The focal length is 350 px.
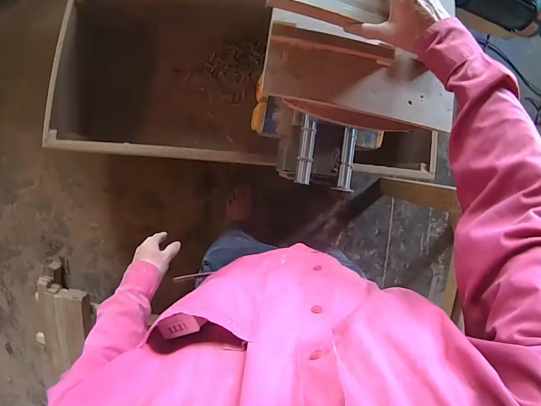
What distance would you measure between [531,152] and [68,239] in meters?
1.743

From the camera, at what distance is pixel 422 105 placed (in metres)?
0.533

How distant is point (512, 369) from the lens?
0.200 m

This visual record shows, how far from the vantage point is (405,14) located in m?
0.391

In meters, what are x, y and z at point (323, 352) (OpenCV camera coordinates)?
(0.044, 0.126, 0.274)

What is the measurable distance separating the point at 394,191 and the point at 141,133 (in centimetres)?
114.0

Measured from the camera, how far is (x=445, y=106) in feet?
1.764

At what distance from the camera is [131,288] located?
22.43 inches

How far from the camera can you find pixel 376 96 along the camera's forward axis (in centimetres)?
53.0

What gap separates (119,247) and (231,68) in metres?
0.957

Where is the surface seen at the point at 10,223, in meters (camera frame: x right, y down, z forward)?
(-1.283, 0.111, 1.371)

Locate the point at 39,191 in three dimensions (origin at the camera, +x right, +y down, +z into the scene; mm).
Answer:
(-1098, -47, 1394)

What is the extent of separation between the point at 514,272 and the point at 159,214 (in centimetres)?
145.4

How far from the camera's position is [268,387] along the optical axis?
9.49 inches

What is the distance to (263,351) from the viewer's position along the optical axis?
0.280 m

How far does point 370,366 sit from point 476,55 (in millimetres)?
390

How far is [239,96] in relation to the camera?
136.1 centimetres

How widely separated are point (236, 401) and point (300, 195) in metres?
1.329
